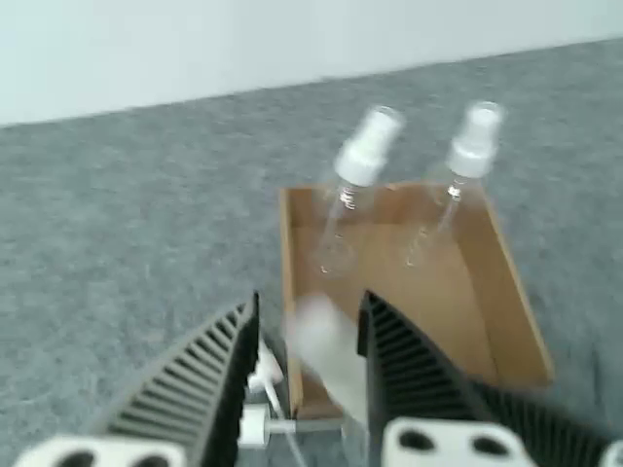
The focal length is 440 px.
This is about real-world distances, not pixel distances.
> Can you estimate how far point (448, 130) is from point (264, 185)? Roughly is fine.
20 centimetres or so.
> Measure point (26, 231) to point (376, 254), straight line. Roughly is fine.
Close to 30 centimetres.
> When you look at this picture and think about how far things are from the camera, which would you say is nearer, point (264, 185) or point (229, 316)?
Point (229, 316), it seems.
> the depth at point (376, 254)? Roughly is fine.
It's about 37 centimetres away.
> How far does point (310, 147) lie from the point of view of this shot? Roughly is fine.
That's 44 centimetres.
